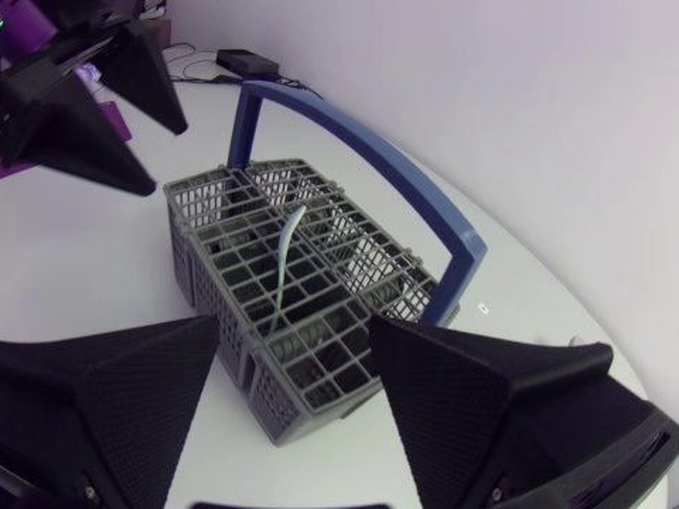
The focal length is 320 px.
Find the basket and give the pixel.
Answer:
(345,276)

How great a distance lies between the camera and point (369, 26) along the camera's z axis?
2.165 feet

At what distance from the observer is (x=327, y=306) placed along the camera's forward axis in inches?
8.06

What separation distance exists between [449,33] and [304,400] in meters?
0.716

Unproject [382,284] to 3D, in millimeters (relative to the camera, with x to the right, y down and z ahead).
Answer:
(31, 22, 226)

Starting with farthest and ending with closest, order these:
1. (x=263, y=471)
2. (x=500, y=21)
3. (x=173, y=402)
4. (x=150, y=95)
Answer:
(x=500, y=21)
(x=263, y=471)
(x=150, y=95)
(x=173, y=402)

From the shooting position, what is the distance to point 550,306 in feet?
1.580

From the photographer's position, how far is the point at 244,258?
0.219 m

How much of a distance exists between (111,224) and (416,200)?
372 mm

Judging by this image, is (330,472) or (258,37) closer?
(330,472)

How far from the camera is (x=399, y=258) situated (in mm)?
254

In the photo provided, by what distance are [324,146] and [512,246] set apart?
1.422 feet

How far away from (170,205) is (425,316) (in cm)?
20.0

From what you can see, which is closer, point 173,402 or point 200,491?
point 173,402

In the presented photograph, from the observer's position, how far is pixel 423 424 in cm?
7.7

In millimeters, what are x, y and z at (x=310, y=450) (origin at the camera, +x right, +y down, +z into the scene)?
(-19, 166, 236)

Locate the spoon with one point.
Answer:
(289, 226)

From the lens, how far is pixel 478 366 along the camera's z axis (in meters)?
0.058

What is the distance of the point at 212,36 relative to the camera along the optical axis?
116.1 centimetres
